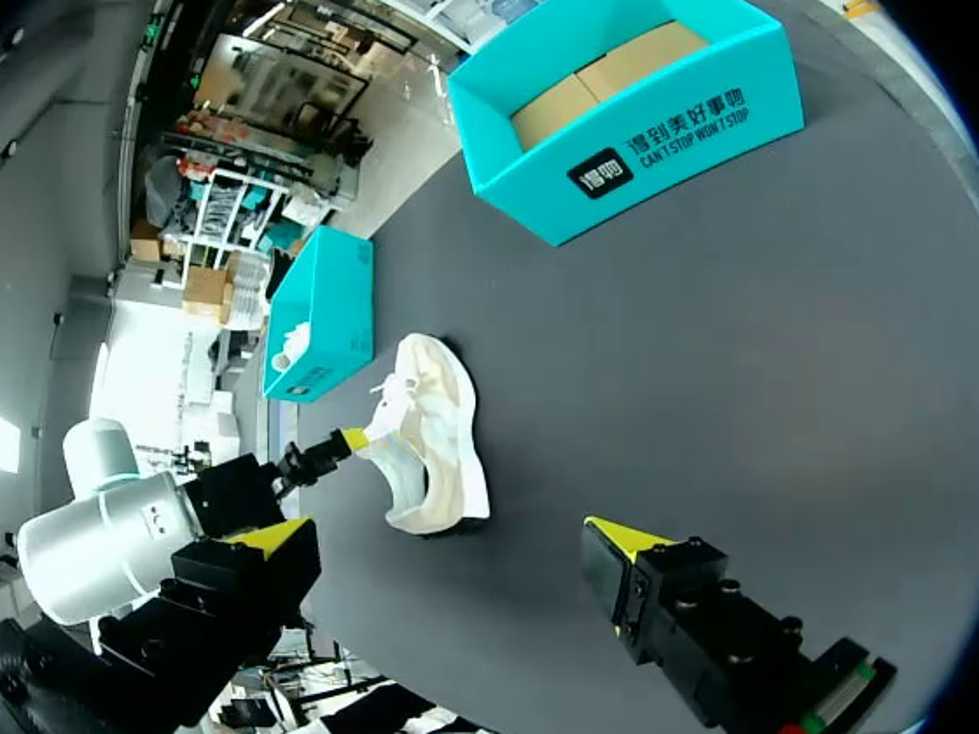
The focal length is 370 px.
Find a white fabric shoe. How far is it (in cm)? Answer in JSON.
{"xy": [420, 430], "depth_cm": 43.5}
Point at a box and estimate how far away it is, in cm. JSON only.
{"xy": [207, 283], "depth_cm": 240.3}
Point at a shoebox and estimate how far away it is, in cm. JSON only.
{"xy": [324, 290], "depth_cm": 67.4}
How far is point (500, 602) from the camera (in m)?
0.412
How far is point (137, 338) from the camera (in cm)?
343.8
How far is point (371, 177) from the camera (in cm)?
287.2
